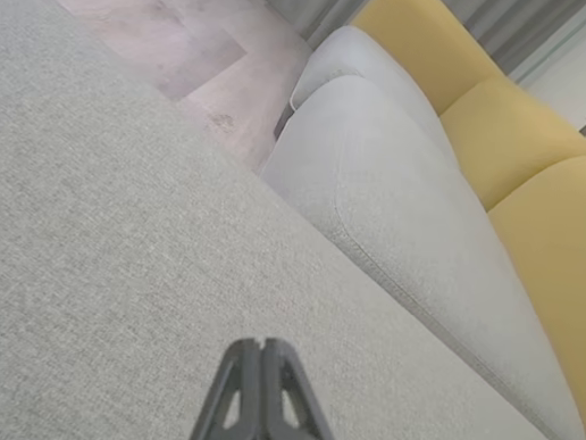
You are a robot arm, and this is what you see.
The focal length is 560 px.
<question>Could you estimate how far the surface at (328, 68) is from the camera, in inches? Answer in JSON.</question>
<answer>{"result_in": 71.8}</answer>
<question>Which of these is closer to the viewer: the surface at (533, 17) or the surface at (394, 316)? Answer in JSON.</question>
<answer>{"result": "surface at (394, 316)"}</answer>
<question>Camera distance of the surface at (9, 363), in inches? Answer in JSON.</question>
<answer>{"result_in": 6.5}</answer>
